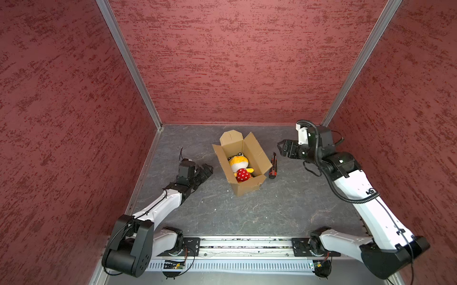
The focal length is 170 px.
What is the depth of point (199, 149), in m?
1.10
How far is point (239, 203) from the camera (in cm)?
88.5
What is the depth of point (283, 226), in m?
0.81
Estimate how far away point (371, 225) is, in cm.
42.9
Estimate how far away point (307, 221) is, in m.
0.83
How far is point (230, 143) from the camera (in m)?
0.93
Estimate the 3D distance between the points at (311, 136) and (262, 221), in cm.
51.1
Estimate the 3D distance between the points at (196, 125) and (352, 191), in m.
1.00
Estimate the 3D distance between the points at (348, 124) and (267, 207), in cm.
68.4
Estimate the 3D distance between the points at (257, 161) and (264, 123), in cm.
47.2
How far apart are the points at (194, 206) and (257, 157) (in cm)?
40.2
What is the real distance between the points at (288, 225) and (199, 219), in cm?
42.6
